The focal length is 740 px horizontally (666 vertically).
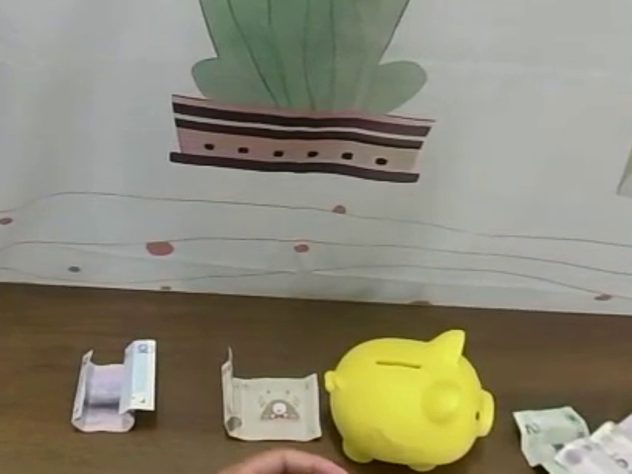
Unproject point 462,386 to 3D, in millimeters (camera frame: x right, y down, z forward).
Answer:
(101, 116, 550)

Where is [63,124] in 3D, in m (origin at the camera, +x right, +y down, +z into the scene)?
(-0.193, -0.096, 0.546)

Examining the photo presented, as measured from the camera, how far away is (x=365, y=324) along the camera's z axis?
2.358ft

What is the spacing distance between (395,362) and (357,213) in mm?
139

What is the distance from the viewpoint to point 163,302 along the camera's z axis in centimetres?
72.0

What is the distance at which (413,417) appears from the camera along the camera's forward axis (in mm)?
540

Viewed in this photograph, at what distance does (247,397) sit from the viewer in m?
0.64

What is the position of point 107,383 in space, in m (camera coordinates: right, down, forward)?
(-0.181, 0.141, 0.633)

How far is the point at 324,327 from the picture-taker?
2.324 ft

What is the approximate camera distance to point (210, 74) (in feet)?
1.67

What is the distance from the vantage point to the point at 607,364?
707 mm

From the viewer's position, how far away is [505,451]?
0.62m

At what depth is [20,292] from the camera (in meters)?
0.71
